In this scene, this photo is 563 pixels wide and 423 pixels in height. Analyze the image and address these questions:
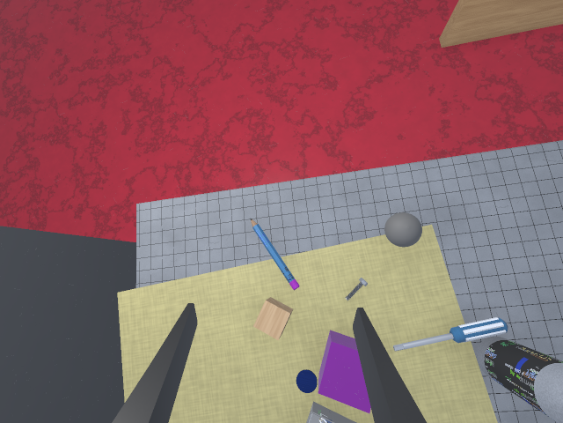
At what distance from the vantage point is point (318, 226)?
35.2 centimetres

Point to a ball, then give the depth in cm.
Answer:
(403, 229), 29.6 cm

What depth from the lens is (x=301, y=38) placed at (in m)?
1.40

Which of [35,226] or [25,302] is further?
[35,226]

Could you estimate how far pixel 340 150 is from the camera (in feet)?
4.12

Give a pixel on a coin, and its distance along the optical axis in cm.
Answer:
[306,381], 31.5 cm

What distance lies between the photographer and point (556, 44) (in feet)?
3.94

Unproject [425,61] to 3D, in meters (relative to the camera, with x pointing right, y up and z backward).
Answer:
(0.675, 0.704, -1.278)

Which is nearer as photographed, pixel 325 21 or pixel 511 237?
pixel 511 237

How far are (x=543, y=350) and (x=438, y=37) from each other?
4.820 ft

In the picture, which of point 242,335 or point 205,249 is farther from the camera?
point 205,249

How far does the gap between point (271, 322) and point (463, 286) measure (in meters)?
0.22

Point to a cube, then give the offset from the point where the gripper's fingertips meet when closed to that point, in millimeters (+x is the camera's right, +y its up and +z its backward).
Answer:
(343,373), offset (64, -106, -129)

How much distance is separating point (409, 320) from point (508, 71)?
145.0 centimetres

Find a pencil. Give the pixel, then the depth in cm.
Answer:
(274, 256), 34.2 cm

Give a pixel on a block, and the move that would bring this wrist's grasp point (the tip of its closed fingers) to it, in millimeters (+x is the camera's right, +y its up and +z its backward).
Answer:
[273, 318], offset (-6, -67, -167)

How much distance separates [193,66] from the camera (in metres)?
1.47

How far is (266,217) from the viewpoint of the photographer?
0.36m

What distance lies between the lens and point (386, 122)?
1249 mm

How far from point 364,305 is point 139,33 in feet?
6.29

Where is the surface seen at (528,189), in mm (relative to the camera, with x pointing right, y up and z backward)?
(294, 26, -324)

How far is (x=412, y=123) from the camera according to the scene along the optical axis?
4.034 ft

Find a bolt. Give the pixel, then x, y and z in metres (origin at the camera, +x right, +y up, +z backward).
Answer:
[357,288], at (0.090, -0.091, -0.322)
